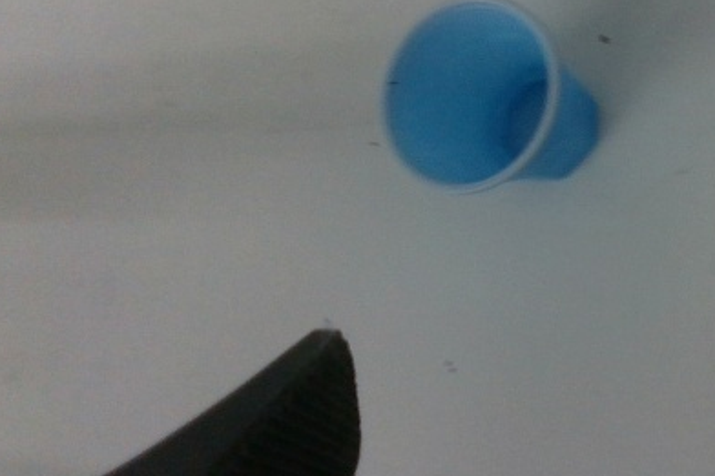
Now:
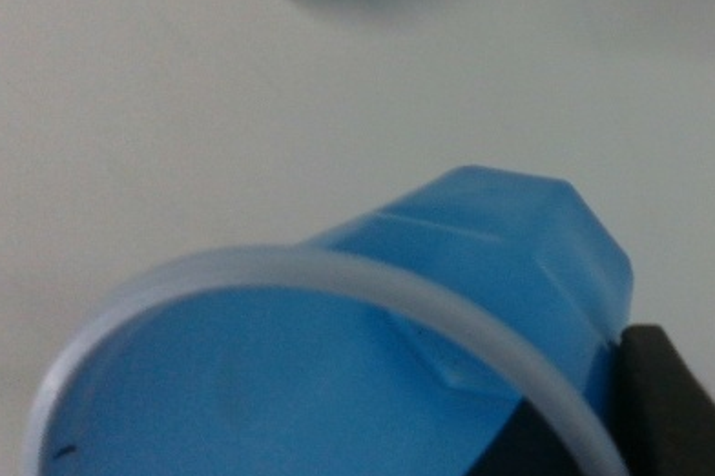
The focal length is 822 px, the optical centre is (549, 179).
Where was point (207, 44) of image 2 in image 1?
out of view
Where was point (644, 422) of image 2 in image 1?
on the gripper
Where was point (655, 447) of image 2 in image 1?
on the gripper
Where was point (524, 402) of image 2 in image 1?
on the gripper
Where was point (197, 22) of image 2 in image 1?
out of view
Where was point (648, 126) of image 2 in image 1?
out of view
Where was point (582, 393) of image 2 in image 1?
on the gripper
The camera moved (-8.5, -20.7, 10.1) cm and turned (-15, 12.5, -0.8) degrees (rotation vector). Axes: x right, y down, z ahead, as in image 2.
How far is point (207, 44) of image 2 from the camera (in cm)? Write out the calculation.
Match in image 1: out of view, so can't triangulate
Depth by eye ≈ 24.8 cm
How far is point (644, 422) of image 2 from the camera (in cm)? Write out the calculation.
Match in image 1: it moves with the camera, so can't triangulate
Depth by eye ≈ 9.1 cm
